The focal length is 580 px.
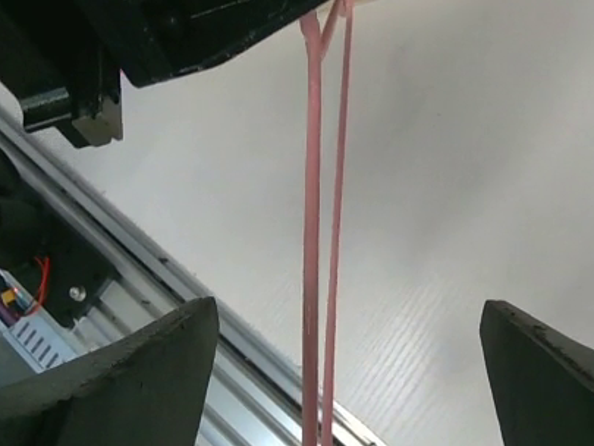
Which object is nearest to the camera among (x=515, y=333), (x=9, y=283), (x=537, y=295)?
(x=515, y=333)

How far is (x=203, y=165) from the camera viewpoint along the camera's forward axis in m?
0.524

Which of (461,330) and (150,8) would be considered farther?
(461,330)

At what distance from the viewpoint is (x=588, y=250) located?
0.409m

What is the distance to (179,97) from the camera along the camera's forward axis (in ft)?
1.775

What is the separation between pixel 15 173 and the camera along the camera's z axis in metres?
0.537

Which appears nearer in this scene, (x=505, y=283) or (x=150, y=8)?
(x=150, y=8)

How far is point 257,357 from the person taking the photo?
1.563 feet

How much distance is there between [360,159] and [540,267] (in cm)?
16.8

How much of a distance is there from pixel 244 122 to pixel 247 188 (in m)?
0.060

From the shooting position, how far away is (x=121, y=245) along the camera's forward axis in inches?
20.93

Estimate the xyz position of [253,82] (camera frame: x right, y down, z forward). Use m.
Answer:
(-0.039, -0.125, 0.519)

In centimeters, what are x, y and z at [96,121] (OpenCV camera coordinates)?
(-4.6, -2.3, 13.5)

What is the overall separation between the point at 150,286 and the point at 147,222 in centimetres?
5.9

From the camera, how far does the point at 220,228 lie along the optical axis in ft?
1.670

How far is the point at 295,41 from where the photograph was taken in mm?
512

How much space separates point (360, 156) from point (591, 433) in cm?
40.7
